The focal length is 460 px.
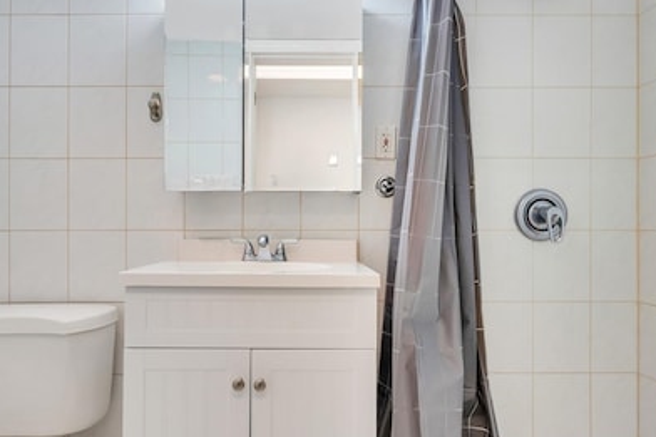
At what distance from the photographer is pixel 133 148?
1614 millimetres

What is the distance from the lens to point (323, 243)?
1632 millimetres

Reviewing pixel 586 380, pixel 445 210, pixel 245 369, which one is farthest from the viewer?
pixel 586 380

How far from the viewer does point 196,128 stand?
1554 millimetres

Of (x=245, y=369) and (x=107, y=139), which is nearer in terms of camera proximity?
(x=245, y=369)

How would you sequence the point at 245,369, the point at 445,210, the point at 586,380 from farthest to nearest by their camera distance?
the point at 586,380, the point at 445,210, the point at 245,369

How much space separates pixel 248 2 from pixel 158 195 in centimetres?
74

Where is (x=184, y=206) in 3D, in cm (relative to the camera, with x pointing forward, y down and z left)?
(162, -4, 52)

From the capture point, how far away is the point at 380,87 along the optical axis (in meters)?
1.66

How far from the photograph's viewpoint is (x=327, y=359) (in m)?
1.21

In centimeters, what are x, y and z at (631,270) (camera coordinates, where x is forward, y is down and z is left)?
(170, 19, -109)

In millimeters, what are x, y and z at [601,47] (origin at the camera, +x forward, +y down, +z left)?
(1708, -619, -987)

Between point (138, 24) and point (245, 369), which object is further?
point (138, 24)

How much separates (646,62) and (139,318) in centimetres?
188

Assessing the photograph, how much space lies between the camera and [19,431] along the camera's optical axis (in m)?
1.33

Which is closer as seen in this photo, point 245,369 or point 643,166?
point 245,369

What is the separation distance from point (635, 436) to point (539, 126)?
1.18 meters

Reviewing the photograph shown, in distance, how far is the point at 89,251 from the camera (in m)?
1.60

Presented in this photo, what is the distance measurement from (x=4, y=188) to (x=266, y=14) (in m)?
1.12

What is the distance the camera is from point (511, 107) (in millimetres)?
1698

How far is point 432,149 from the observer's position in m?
1.37

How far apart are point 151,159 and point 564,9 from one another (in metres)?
1.60

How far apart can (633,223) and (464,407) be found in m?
0.91
